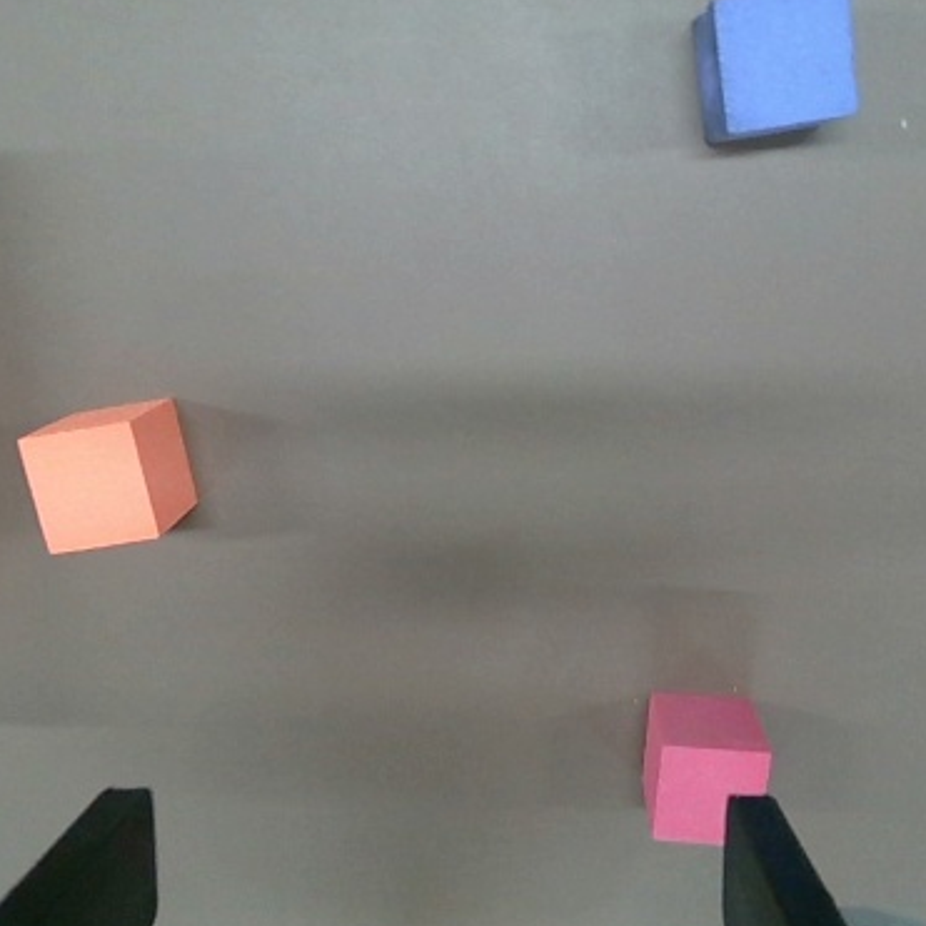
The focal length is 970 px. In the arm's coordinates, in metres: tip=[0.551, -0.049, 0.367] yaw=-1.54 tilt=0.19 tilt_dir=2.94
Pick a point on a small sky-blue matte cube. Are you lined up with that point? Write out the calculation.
Small sky-blue matte cube: pixel (777, 71)
Going straight down, the gripper lands at: (515, 375)
Gap right in the image ≈ 0.120 m
Gap up in the image ≈ 0.147 m
Image right, in the arm's axes = (cos(yaw), sin(yaw)) = (cos(-1.54), sin(-1.54)) = (0.031, -1.000)
Image up, in the arm's axes = (-sin(yaw), cos(yaw)) = (1.000, 0.031)
Move = gap right * image right + gap up * image up = 0.120 * (0.031, -1.000) + 0.147 * (1.000, 0.031) = (0.151, -0.115) m
Target = tip + move = (0.551, -0.049) + (0.151, -0.115) = (0.702, -0.164) m
Length of the move = sqrt(0.151^2 + (-0.115)^2) = 0.190 m
Lined up (within 0.02 m)? 0.190 >= 0.02, so no
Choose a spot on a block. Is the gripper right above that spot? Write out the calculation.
Block: pixel (106, 470)
Going straight down, the gripper lands at: (515, 375)
Gap right in the image ≈ -0.203 m
Gap up in the image ≈ -0.033 m
Image right, in the arm's axes = (cos(yaw), sin(yaw)) = (cos(-1.54), sin(-1.54)) = (0.031, -1.000)
Image up, in the arm's axes = (-sin(yaw), cos(yaw)) = (1.000, 0.031)
Move = gap right * image right + gap up * image up = -0.203 * (0.031, -1.000) + (-0.033) * (1.000, 0.031) = (-0.039, 0.202) m
Target = tip + move = (0.551, -0.049) + (-0.039, 0.202) = (0.512, 0.153) m
Length of the move = sqrt((-0.039)^2 + 0.202^2) = 0.206 m
Lined up (within 0.02 m)? 0.206 >= 0.02, so no
